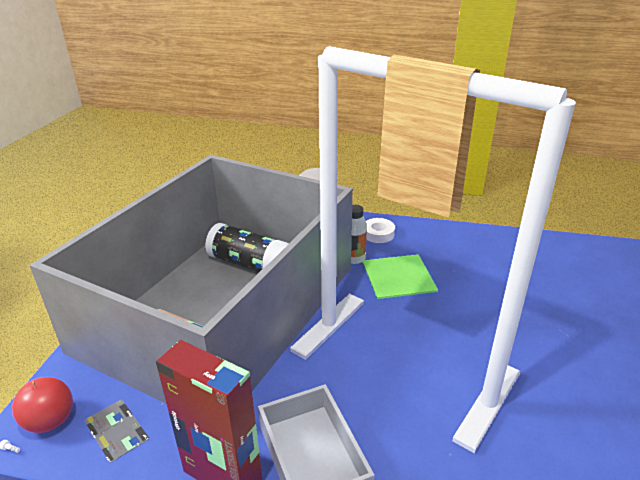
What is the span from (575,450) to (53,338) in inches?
69.67

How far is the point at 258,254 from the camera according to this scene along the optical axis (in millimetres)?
952

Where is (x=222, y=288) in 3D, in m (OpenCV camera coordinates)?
(-0.173, 0.086, 0.958)

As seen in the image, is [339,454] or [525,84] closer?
[525,84]

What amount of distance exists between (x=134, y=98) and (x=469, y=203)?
244.2cm

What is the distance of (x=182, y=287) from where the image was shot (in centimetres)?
96.1

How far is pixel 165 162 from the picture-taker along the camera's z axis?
3.106 metres

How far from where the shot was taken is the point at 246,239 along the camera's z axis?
971 millimetres

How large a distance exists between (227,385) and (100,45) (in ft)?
12.049

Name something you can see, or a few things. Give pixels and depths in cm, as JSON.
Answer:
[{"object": "bottle", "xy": [242, 247], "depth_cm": 96.6}]

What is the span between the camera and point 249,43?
3.316 m

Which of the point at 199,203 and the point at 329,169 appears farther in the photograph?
the point at 199,203

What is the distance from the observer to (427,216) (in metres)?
2.577

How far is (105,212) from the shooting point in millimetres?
2642

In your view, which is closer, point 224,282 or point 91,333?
point 91,333

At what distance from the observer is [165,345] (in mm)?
671

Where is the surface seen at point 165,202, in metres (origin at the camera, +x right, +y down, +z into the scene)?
(-0.268, -0.065, 0.937)

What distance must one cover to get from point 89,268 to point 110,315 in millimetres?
155
